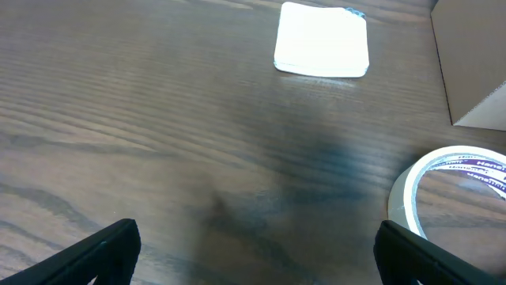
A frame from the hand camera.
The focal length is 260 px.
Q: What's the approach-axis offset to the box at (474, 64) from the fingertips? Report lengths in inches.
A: Looks like 4.5in.
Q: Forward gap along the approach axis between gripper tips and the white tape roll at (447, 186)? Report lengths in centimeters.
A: Still 7.5cm.
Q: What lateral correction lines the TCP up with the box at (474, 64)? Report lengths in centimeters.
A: About 15.5cm right, I think.
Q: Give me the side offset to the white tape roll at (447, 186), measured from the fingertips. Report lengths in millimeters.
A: Maybe 134mm right.
